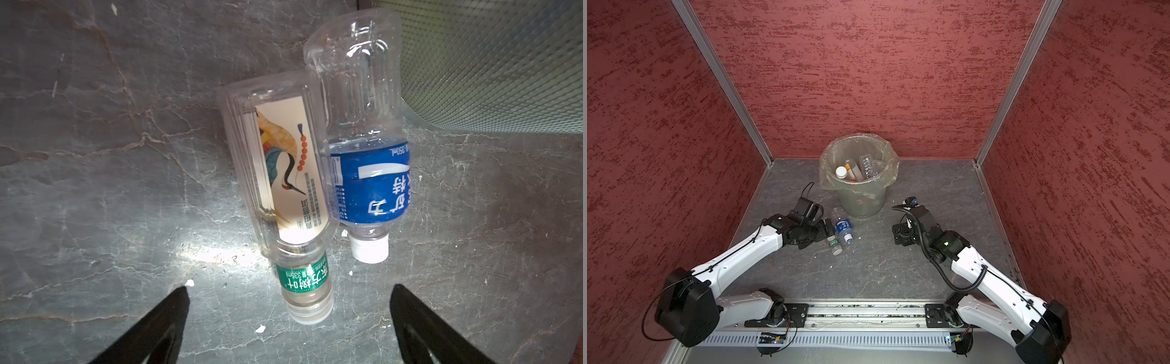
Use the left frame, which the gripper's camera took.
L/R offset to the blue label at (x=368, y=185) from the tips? Something like 5.2 centimeters right.
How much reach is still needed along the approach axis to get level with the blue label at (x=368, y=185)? Approximately 5.3 centimeters.
